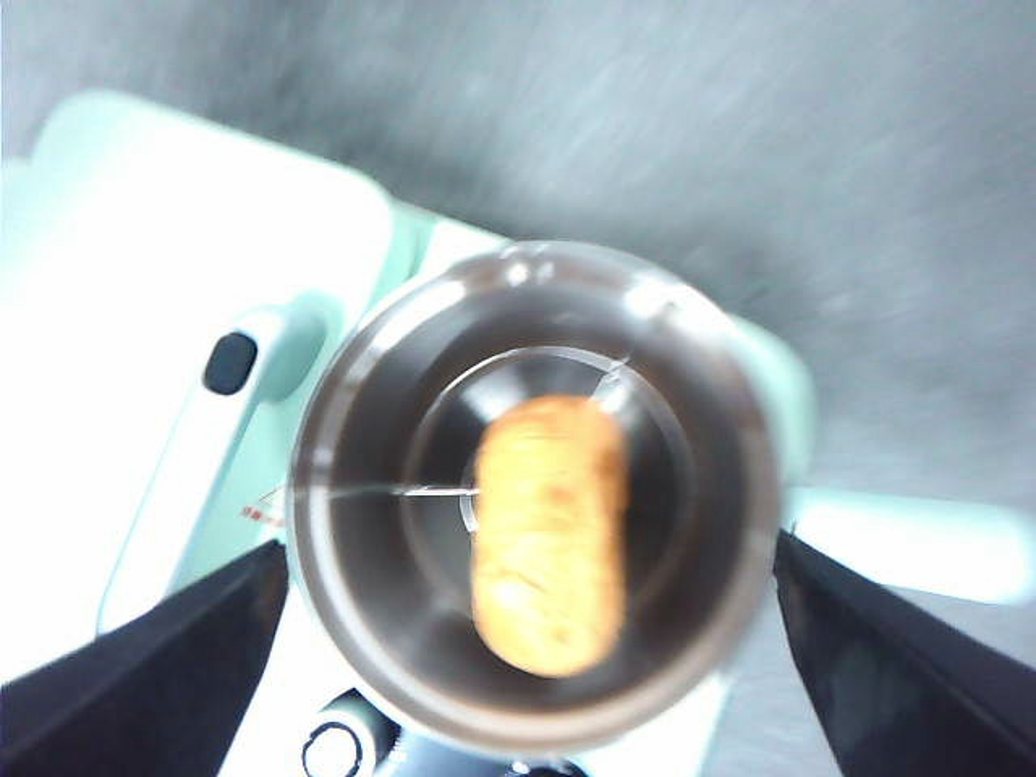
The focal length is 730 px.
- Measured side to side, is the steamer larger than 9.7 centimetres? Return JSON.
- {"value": true}
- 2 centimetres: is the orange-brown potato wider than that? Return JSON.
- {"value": true}
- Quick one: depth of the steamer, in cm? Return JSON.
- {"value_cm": 21.9}
